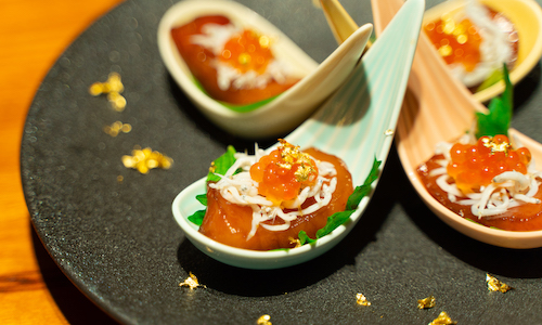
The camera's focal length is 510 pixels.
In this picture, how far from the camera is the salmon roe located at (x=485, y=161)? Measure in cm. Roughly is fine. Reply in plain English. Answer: The camera sees the salmon roe located at (x=485, y=161) at a depth of 15 cm.
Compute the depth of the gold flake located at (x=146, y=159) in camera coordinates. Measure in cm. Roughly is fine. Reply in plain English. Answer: The gold flake located at (x=146, y=159) has a depth from the camera of 18 cm.
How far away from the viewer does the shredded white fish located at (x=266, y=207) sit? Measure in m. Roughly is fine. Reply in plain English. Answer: The distance from the camera to the shredded white fish located at (x=266, y=207) is 0.14 m.
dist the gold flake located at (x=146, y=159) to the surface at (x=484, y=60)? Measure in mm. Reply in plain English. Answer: The distance of the gold flake located at (x=146, y=159) from the surface at (x=484, y=60) is about 130 mm.
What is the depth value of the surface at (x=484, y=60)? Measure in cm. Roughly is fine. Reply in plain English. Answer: The surface at (x=484, y=60) is at a depth of 19 cm.
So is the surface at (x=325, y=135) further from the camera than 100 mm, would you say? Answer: yes
